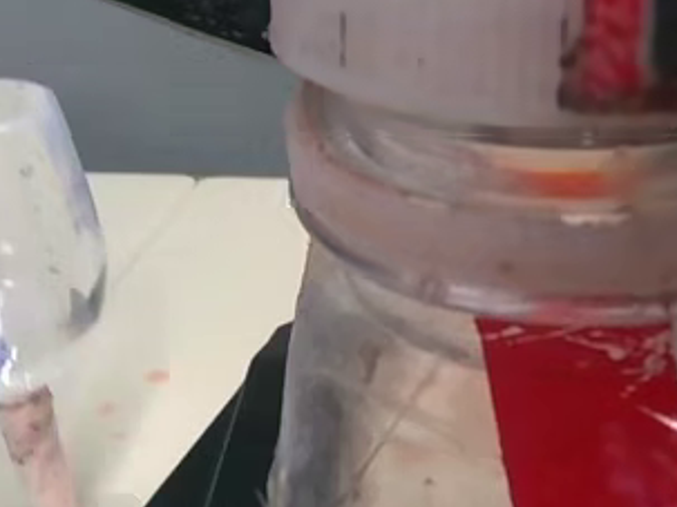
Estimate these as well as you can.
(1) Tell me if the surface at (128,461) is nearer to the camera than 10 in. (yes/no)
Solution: no
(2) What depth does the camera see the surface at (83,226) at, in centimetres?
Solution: The camera is 28.6 cm from the surface at (83,226).
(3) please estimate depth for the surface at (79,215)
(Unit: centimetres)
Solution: The depth is 28.3 cm.
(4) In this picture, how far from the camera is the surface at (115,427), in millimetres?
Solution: That's 408 mm.
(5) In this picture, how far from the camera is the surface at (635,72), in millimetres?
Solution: Looks like 63 mm.
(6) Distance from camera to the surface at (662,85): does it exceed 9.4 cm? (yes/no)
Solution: no
